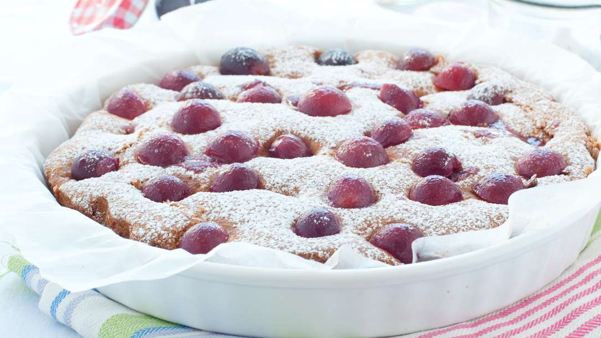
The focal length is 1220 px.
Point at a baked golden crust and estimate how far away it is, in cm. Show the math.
Position in the image: (323, 165)
Edges: (48, 177), (590, 138)
Apparent size = √((590 − 48)² + (177 − 138)²) = 543 px
Physical size ≈ 27.4 cm
Depth = focal length × physical size / apparent size = 1220 × 27.4 / 543 = 61.6 cm
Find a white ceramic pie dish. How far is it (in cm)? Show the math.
Position in the image: (358, 291)
Edges: (103, 291), (573, 260)
Apparent size = √((573 − 103)² + (291 − 260)²) = 471 px
Physical size ≈ 20.7 cm
Depth = focal length × physical size / apparent size = 1220 × 20.7 / 471 = 53.6 cm
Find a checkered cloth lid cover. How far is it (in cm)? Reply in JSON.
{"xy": [111, 1], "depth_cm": 82.5}
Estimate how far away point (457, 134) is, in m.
0.638
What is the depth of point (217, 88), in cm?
68.1
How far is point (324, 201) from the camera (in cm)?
58.6
